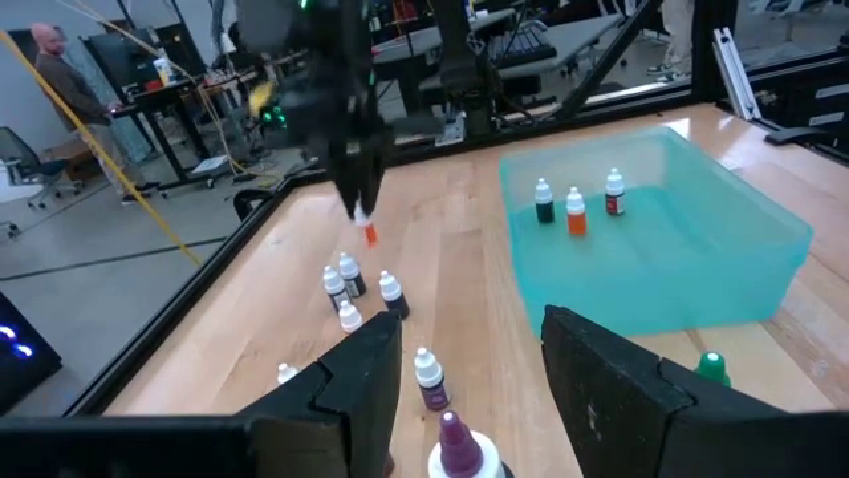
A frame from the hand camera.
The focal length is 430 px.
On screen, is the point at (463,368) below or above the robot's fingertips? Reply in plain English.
The point at (463,368) appears below the robot's fingertips in the image.

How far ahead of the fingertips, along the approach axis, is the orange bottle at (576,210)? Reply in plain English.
Roughly 12.4 inches ahead of the tips.

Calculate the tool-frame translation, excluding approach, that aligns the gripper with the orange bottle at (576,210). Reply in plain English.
You'd move 5.3 inches right and 2.3 inches down.

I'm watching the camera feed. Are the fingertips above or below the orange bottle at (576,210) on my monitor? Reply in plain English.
In the image, the fingertips are below the orange bottle at (576,210).

